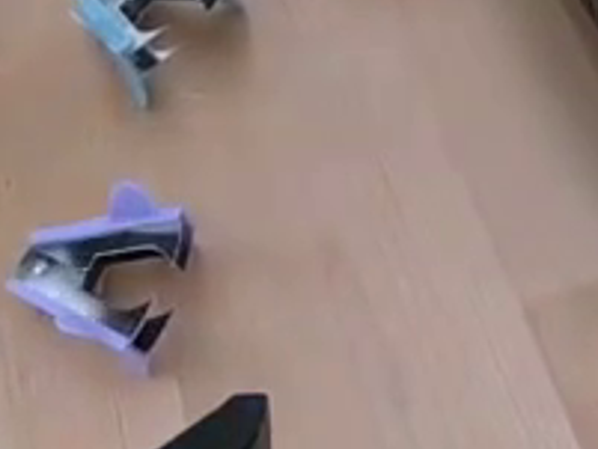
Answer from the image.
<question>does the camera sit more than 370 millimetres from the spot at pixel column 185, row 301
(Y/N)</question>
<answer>N.</answer>
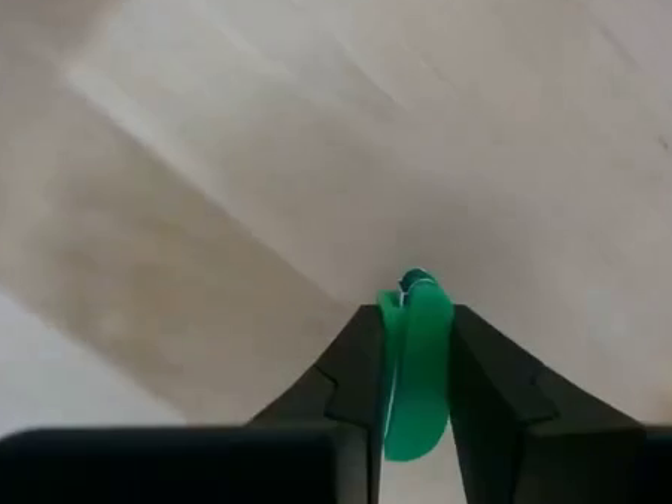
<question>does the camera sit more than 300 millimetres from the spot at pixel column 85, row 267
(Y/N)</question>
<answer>N.</answer>
